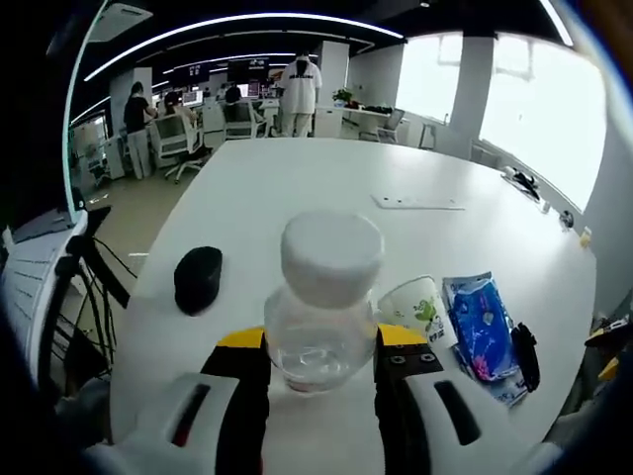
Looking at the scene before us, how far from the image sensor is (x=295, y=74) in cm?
194.7

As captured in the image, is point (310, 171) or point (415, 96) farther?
point (415, 96)

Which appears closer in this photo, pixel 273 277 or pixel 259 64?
pixel 273 277

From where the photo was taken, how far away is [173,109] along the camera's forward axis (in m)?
1.526

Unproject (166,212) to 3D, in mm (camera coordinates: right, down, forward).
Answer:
(-1497, -225, 1592)

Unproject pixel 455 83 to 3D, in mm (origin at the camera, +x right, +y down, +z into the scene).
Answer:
(2169, -2470, 2168)

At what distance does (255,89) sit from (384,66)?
3541mm

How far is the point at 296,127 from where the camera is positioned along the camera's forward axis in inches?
97.30

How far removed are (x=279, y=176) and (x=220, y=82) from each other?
319.9cm

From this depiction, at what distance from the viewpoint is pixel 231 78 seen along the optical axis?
223.3 cm

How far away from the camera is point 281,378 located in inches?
6.47

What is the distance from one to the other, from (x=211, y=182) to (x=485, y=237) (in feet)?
2.270

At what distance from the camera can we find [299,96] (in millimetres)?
2120

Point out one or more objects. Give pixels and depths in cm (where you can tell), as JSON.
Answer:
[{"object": "paper cup", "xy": [420, 309], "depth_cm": 17.4}, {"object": "white table", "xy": [297, 178], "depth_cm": 50.6}, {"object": "black mouse", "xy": [198, 279], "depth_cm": 20.7}, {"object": "blue packet", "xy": [475, 317], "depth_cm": 20.0}, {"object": "thin white strip", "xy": [417, 202], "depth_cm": 47.0}, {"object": "white lid", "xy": [326, 297]}]

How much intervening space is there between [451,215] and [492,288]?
289 mm

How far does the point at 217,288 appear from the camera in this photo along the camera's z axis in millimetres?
227

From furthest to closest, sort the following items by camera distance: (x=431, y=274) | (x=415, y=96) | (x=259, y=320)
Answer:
(x=415, y=96) > (x=431, y=274) > (x=259, y=320)

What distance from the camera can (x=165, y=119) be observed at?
5.205 ft
